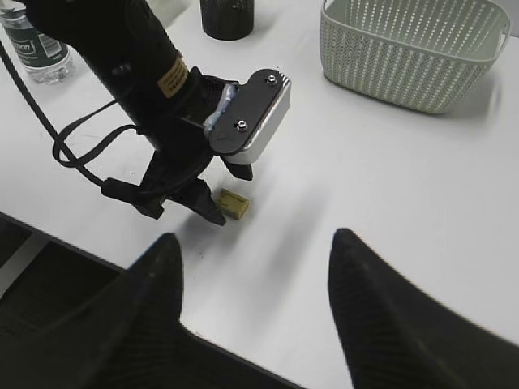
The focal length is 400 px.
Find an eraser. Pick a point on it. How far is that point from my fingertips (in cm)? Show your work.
Where the fingertips would meet: pixel (257, 263), depth: about 12.1 cm
Eraser: pixel (234, 203), depth: about 38.2 cm
Forward = object depth - fingertip depth = 38.2 - 12.1 = 26.1 cm
Right of the fingertips: about -2.4 cm
Down from the fingertips: about -0.2 cm
Total distance = sqrt(forward^2 + right^2 + down^2) = sqrt(26.1^2 + (-2.4)^2 + (-0.2)^2) = 26.2 cm
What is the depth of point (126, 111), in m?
0.275
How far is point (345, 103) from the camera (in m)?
0.499
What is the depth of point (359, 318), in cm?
9.4
